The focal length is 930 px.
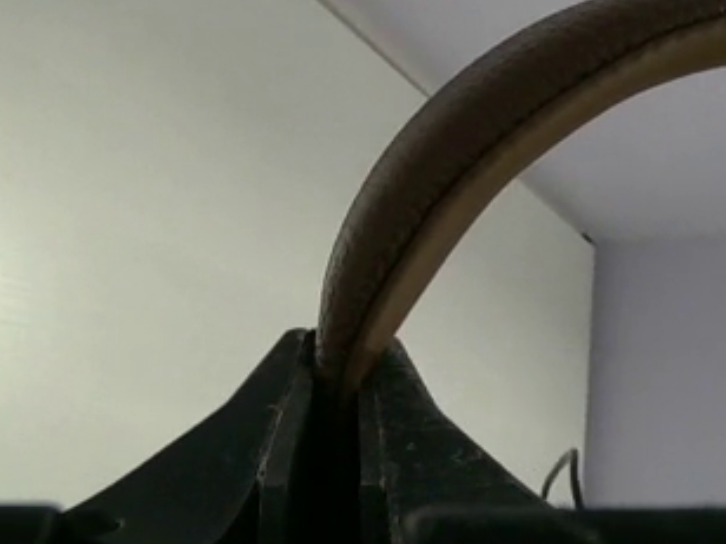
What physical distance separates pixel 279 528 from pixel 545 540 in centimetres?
5.3

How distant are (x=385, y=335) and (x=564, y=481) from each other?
0.810 meters

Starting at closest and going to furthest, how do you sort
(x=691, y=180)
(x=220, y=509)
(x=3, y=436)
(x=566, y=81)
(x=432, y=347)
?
(x=220, y=509)
(x=566, y=81)
(x=3, y=436)
(x=432, y=347)
(x=691, y=180)

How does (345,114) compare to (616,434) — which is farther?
(616,434)

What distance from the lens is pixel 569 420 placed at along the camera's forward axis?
2.978 feet

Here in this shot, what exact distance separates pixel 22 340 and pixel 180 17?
0.595 feet

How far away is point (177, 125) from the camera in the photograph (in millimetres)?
452

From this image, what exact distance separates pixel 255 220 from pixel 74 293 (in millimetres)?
131

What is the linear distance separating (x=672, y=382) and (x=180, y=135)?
2.094 feet

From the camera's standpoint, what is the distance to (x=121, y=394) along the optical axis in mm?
414

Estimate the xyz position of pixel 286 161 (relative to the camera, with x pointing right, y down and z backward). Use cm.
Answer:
(-4.3, -6.3, -52.7)

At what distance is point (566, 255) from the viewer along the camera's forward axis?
0.920 metres

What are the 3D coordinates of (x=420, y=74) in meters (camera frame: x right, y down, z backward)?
(0.042, -0.144, -0.668)

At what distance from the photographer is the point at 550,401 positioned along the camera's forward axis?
0.866m

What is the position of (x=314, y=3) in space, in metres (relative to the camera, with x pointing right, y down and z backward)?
(-0.029, -0.163, -0.556)

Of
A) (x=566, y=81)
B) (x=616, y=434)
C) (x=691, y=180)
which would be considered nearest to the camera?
(x=566, y=81)

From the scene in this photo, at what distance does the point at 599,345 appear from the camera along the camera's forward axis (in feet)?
3.176

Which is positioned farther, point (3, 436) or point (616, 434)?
point (616, 434)

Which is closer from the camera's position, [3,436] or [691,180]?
[3,436]

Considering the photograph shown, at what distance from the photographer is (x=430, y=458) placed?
9.1 centimetres

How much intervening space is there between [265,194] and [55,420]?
7.03 inches

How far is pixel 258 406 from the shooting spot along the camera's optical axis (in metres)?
0.108

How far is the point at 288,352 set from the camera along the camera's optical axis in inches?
5.15
